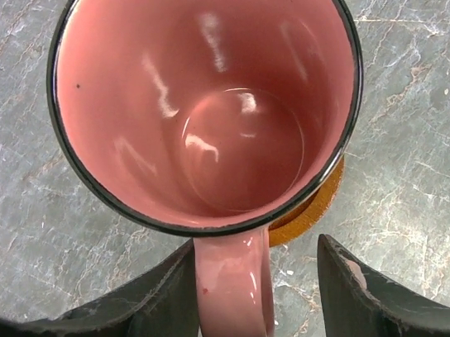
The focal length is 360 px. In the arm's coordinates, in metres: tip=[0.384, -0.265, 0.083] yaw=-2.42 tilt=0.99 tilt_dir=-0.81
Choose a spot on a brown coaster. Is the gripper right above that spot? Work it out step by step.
Brown coaster: pixel (289, 226)
Where the gripper would land: (260, 243)
Offset right in the image ≈ 0.013 m
Offset up in the image ≈ 0.009 m
Image right, in the arm's axes = (cos(yaw), sin(yaw)) = (cos(-2.42), sin(-2.42)) = (-0.751, -0.661)
Image up, in the arm's axes = (-sin(yaw), cos(yaw)) = (0.661, -0.751)
Move = offset right * image right + offset up * image up = 0.013 * (-0.751, -0.661) + 0.009 * (0.661, -0.751) = (-0.004, -0.015) m
Goal = tip + move = (0.384, -0.265) + (-0.004, -0.015) = (0.380, -0.280) m
Distance to move = sqrt((-0.004)^2 + (-0.015)^2) = 0.016 m
Lined up (within 0.02 m)? 0.016 < 0.02, so yes
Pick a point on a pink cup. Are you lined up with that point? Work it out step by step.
Pink cup: pixel (204, 88)
Where the gripper would land: (260, 243)
Offset right in the image ≈ -0.023 m
Offset up in the image ≈ 0.065 m
Image right, in the arm's axes = (cos(yaw), sin(yaw)) = (cos(-2.42), sin(-2.42)) = (-0.751, -0.661)
Image up, in the arm's axes = (-sin(yaw), cos(yaw)) = (0.661, -0.751)
Move = offset right * image right + offset up * image up = -0.023 * (-0.751, -0.661) + 0.065 * (0.661, -0.751) = (0.060, -0.034) m
Goal = tip + move = (0.384, -0.265) + (0.060, -0.034) = (0.444, -0.299) m
Distance to move = sqrt(0.060^2 + (-0.034)^2) = 0.069 m
Lined up (within 0.02 m)? 0.069 >= 0.02, so no
